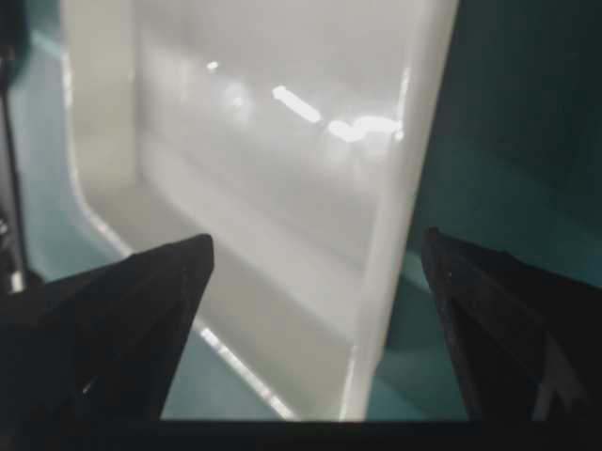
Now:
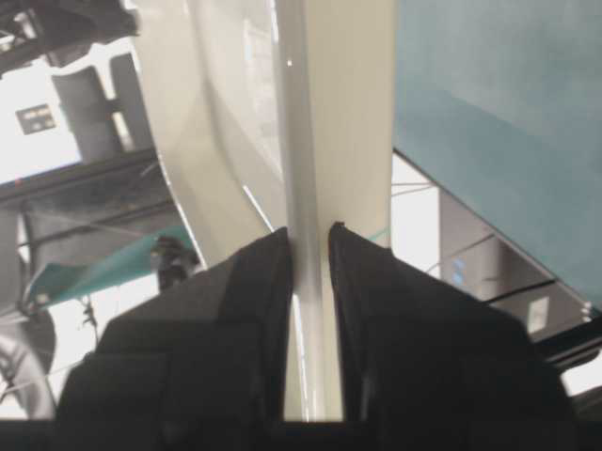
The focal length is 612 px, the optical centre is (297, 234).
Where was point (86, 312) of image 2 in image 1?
out of view
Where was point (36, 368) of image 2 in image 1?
out of view
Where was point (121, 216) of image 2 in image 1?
out of view
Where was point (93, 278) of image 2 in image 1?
out of view
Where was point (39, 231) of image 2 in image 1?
out of view
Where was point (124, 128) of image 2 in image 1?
out of view
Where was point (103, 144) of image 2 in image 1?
out of view
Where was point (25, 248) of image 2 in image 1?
out of view
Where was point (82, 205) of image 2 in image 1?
out of view
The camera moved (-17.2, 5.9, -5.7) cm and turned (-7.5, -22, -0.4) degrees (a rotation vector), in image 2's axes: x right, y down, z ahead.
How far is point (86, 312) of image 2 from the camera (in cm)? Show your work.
Match in image 1: out of view, so can't triangulate
Estimated depth ≈ 318.6 cm
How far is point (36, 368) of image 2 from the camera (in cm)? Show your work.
Match in image 1: out of view, so can't triangulate
Estimated depth ≈ 303.9 cm
